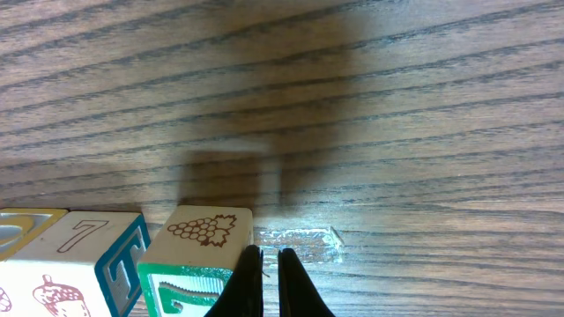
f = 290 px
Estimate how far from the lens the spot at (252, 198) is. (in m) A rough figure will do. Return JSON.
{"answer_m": 0.11}
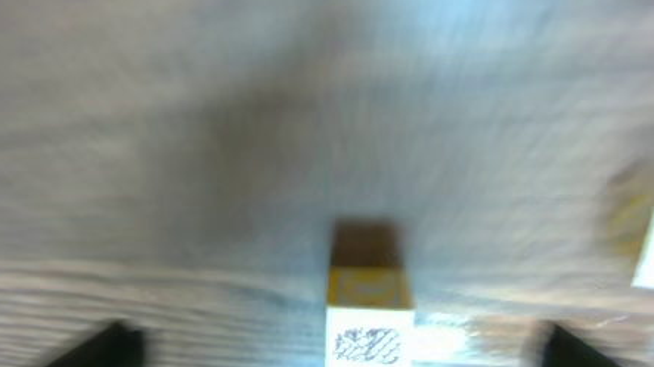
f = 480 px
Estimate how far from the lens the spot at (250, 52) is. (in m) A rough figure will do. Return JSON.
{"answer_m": 0.17}
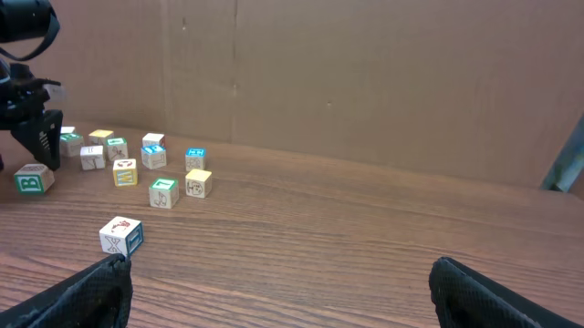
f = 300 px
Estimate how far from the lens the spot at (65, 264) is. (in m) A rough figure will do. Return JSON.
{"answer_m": 0.31}
